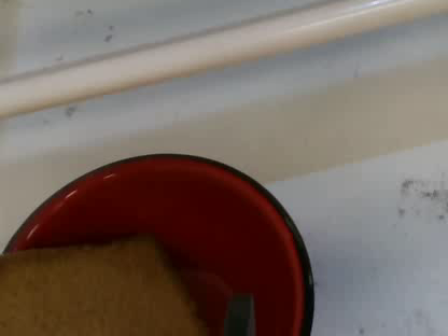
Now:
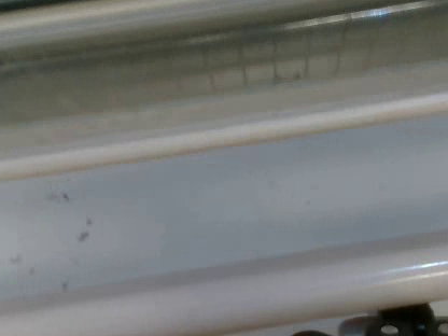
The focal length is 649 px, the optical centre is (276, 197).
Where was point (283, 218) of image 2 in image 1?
[262, 11]
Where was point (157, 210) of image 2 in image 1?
[163, 14]
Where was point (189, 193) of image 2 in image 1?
[186, 0]
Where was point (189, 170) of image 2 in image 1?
out of view
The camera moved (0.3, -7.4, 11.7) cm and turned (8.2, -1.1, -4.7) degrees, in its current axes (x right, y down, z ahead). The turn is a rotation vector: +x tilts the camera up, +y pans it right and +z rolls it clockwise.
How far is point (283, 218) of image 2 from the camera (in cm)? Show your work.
In image 1: (262, 11)
Lens distortion: small
With the camera's turn undone = (262, 11) rotated by (-8.2, 1.1, 4.7) degrees = (286, 108)
Disparity in y = 108 - 218 = -110 px
Pixels from centre = 108 - 197 = -89 px
Depth = (focal length × move down - pixels from centre × move ahead) / disparity = (649 × (-7.4) - (-89) × 11.7) / (-110) = (-4802.6 - (-1041.3)) / (-110) = -3761.3 / (-110) = 34.2 cm
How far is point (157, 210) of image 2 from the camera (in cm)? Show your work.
In image 1: (163, 14)
Lens distortion: small
With the camera's turn undone = (163, 14) rotated by (-8.2, 1.1, 4.7) degrees = (190, 104)
Disparity in y = 104 - 210 = -106 px
Pixels from centre = 104 - 197 = -93 px
Depth = (focal length × move down - pixels from centre × move ahead) / disparity = (649 × (-7.4) - (-93) × 11.7) / (-106) = (-4802.6 - (-1088.1)) / (-106) = -3714.5 / (-106) = 35.0 cm
